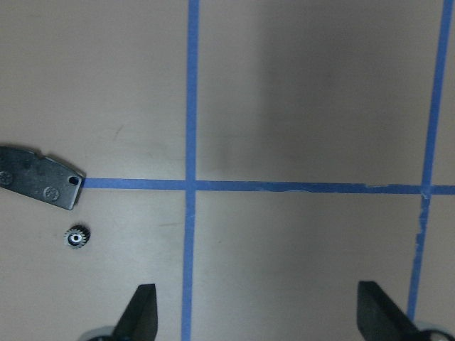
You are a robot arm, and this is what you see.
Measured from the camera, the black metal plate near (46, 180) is twelve inches away.
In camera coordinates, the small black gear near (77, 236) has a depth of thirteen inches.
